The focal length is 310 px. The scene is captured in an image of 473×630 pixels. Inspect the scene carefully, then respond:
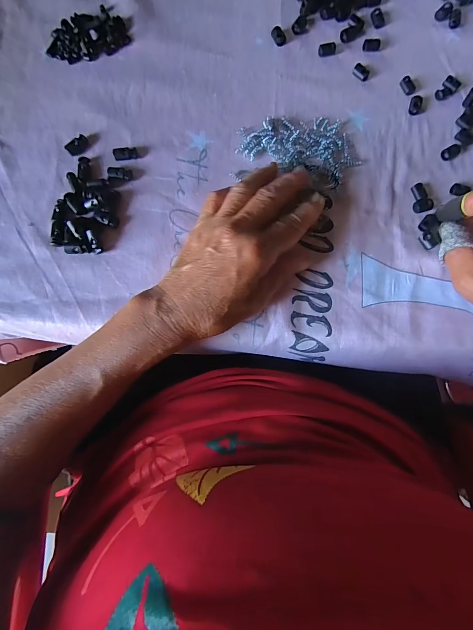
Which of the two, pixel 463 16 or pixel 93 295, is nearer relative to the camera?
pixel 93 295

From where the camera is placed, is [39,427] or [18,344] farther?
[18,344]

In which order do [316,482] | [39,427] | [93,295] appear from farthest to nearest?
[93,295], [39,427], [316,482]

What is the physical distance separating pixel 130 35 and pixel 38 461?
380mm

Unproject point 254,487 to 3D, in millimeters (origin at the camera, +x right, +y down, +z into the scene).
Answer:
(10, 95, 173)

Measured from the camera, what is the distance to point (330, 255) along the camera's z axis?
0.923 ft

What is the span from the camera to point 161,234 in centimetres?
27.9

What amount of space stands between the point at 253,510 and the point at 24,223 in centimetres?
29.0

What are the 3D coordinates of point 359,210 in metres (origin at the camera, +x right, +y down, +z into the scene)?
(0.113, -0.095, 0.287)

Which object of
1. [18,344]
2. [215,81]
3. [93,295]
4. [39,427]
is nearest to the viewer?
[39,427]

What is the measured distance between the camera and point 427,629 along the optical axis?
4.96 inches

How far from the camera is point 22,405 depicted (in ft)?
0.701

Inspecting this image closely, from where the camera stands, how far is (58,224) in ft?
0.895

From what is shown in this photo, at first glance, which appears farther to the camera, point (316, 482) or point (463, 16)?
point (463, 16)

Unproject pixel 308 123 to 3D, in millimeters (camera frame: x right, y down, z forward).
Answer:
(66, -178, 291)

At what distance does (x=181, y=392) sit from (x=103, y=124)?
0.256 metres

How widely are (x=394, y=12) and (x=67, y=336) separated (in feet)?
1.439

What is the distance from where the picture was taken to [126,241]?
0.277m

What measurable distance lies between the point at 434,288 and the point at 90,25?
393 millimetres

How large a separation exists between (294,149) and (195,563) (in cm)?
30.9

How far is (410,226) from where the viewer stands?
0.284m

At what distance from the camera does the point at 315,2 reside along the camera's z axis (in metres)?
0.306

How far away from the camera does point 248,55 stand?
0.303 meters
